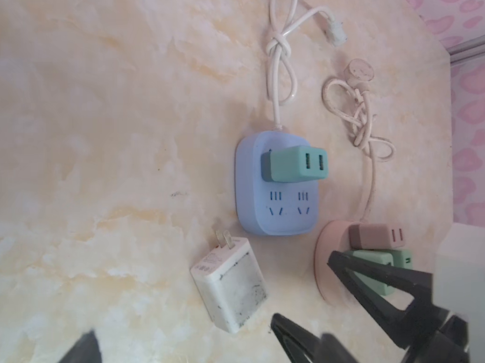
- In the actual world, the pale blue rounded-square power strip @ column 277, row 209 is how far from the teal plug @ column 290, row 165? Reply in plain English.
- 5.6 cm or so.
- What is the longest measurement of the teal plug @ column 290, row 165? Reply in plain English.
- Somewhere around 5.8 cm.
